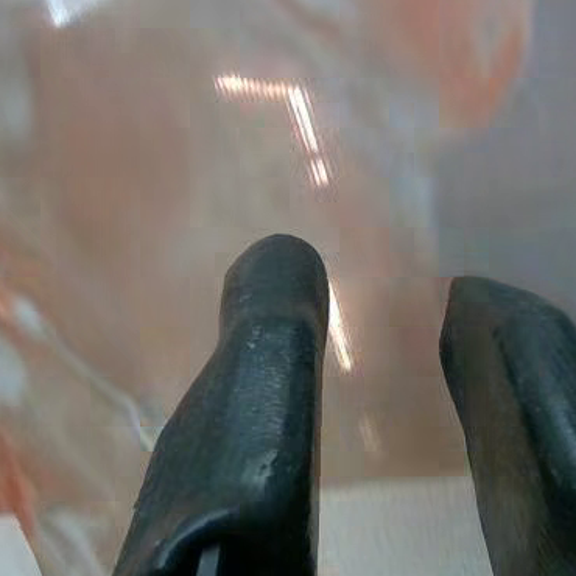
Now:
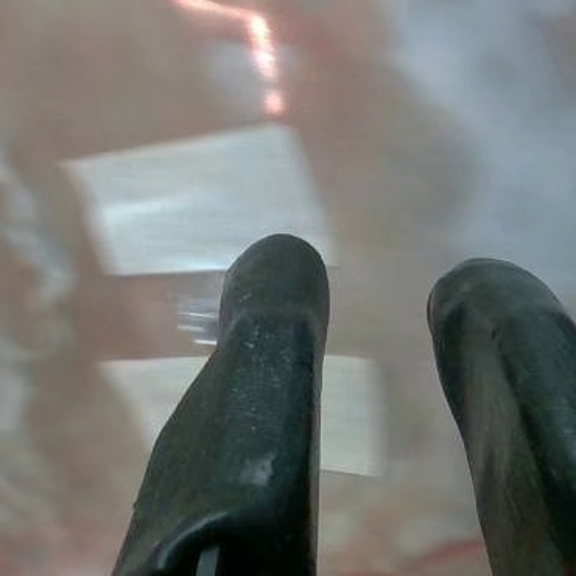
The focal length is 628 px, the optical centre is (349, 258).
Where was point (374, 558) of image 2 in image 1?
out of view
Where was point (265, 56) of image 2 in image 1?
hidden
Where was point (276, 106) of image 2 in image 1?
hidden
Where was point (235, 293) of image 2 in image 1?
on the gripper
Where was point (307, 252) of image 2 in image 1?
on the gripper
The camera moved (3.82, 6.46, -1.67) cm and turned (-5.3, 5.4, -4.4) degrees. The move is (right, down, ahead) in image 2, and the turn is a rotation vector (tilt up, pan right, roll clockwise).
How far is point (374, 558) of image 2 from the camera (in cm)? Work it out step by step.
In image 1: out of view, so can't triangulate
Estimated depth ≈ 17.9 cm
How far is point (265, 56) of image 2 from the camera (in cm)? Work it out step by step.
In image 1: hidden, so can't triangulate
Estimated depth ≈ 14.5 cm
